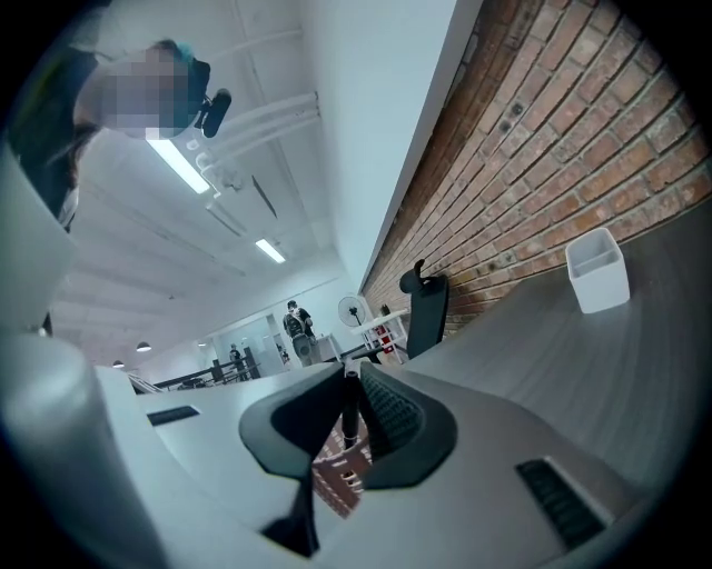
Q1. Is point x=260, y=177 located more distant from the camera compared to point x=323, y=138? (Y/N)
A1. Y

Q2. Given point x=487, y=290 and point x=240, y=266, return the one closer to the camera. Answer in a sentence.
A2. Out of point x=487, y=290 and point x=240, y=266, closest to the camera is point x=487, y=290.

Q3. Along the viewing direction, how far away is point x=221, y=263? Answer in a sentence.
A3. The scene depth at point x=221, y=263 is 3.88 metres.

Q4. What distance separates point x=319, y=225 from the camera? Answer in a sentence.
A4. The camera is separated from point x=319, y=225 by 3.83 metres.

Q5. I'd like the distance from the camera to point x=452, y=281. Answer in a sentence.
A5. Relative to the camera, point x=452, y=281 sits at a depth of 0.93 metres.

